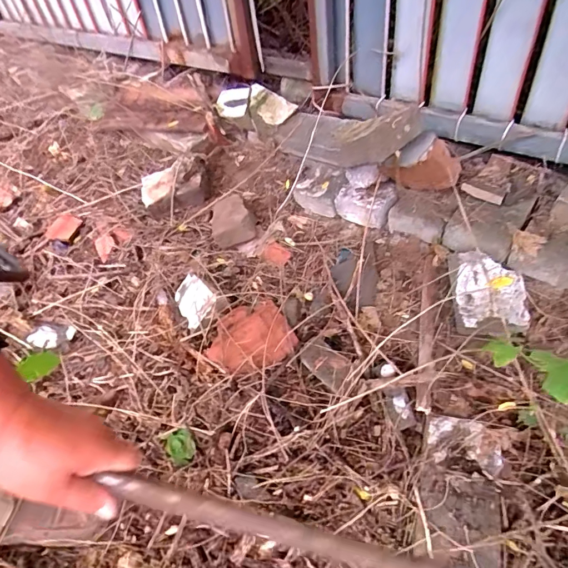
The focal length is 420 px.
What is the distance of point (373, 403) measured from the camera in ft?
2.468

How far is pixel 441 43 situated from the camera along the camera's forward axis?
0.891 m

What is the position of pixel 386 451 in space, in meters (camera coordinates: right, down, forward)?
(0.174, 0.284, 0.719)

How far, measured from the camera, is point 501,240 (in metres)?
0.745

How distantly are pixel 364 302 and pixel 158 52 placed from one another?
1126 millimetres

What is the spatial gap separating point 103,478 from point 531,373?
647 millimetres

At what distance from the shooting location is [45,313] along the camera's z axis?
102.3cm

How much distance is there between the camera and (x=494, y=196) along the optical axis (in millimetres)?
799

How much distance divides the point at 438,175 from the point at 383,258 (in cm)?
19.5

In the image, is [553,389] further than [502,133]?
No

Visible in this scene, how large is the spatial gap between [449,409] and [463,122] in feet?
1.902

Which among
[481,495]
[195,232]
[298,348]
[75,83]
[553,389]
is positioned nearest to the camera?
[553,389]

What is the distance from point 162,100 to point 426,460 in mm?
1188

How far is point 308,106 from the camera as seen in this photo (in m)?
1.126

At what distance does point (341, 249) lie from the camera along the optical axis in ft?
3.038

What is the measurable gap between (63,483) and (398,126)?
2.285ft

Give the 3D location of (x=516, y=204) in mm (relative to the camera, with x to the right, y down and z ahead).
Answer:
(431, -148, 787)

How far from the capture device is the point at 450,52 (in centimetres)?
91.5

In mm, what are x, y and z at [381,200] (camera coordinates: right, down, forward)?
(202, -173, 881)

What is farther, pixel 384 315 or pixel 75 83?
pixel 75 83

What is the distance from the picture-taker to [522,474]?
0.656 metres

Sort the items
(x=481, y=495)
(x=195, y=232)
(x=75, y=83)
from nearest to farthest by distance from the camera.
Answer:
(x=481, y=495)
(x=195, y=232)
(x=75, y=83)

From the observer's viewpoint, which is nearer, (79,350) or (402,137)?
(402,137)
